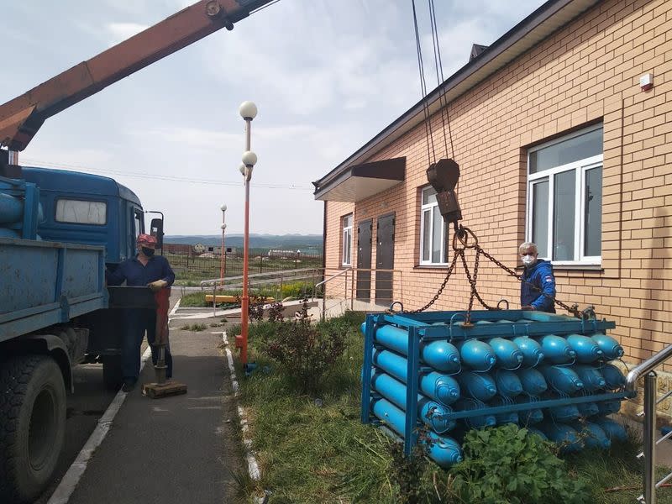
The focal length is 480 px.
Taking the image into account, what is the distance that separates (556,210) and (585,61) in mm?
1770

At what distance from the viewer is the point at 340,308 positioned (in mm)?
11719

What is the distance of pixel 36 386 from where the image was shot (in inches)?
132

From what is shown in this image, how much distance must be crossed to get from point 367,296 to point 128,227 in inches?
303

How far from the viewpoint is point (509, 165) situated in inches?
272

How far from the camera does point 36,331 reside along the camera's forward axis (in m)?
3.69

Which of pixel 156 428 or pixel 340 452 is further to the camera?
pixel 156 428

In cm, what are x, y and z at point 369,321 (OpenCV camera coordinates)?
(31, 64, 443)

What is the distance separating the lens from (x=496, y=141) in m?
7.28

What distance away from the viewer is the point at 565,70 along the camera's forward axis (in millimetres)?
5871

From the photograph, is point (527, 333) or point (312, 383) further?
point (312, 383)

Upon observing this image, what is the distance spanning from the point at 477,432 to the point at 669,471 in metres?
1.57

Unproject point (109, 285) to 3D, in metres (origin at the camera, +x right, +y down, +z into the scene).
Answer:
(-2.83, 0.42, 6.02)

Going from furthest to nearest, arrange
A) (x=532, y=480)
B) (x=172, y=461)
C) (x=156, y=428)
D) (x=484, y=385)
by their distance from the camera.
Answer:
(x=156, y=428), (x=172, y=461), (x=484, y=385), (x=532, y=480)

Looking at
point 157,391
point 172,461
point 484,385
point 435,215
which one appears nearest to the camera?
point 484,385

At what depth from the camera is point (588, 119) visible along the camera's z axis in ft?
17.9

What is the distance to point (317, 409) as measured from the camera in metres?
5.09

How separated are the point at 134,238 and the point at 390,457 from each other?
516 cm

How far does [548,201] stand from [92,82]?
672cm

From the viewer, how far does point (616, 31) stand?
514 centimetres

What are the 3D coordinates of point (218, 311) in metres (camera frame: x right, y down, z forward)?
(-3.65, 1.85, 14.98)

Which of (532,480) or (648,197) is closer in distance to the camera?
(532,480)

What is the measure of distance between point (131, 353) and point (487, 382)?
4.35m
